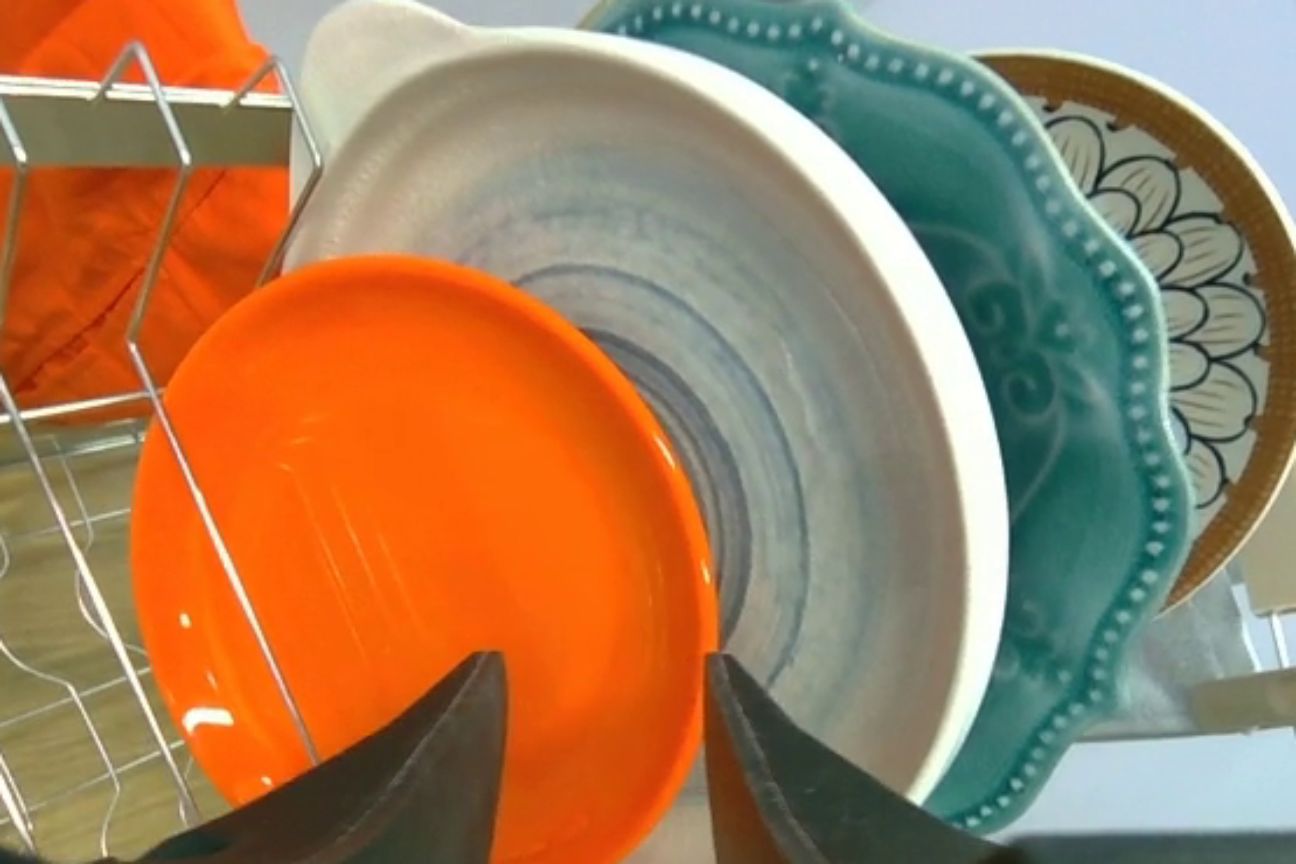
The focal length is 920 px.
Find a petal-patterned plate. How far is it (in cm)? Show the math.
Position in the image: (1157, 164)
Opposite edges: (1110, 65), (1265, 508)
Span in pixels = sqrt((1265 - 1110)**2 + (508 - 65)**2) = 469 px
True span ~ 13.9 cm
Distance = focal length * true span / span in pixels = 920 * 13.9 / 469 = 27.3 cm
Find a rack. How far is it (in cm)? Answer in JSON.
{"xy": [36, 741], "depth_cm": 45.9}
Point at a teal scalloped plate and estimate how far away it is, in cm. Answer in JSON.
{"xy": [1058, 302], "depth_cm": 16.6}
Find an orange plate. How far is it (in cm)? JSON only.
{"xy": [435, 477], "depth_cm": 20.0}
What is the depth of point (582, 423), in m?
0.18
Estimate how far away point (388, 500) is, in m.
0.20
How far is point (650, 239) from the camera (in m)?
0.17
